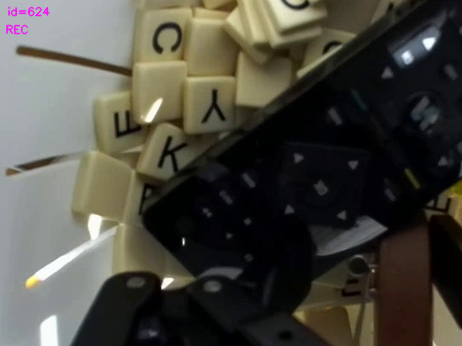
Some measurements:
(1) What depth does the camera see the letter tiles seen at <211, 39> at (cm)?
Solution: 16 centimeters
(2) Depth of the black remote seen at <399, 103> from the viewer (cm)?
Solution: 14 centimeters
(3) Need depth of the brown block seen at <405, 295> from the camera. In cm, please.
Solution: 15 centimeters
